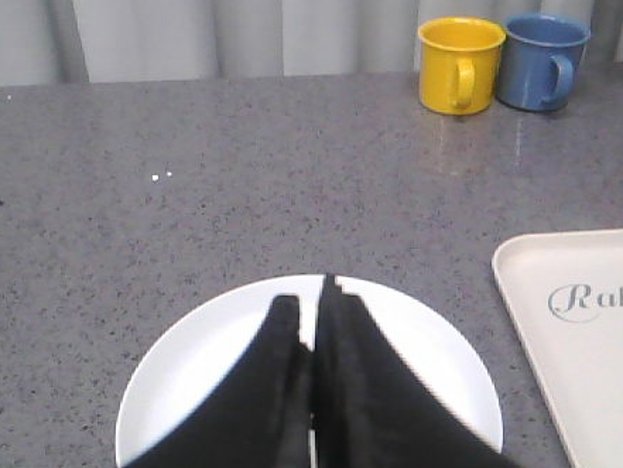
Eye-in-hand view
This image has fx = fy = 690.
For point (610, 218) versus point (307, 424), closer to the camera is point (307, 424).
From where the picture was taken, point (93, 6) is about 64.5 centimetres away.
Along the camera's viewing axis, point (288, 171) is 55.4 centimetres out.
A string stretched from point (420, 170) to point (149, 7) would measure 30.9 centimetres.
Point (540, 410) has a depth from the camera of 36.3 centimetres.
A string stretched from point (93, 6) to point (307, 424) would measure 63.6 centimetres.
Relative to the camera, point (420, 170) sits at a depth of 54.8 centimetres.
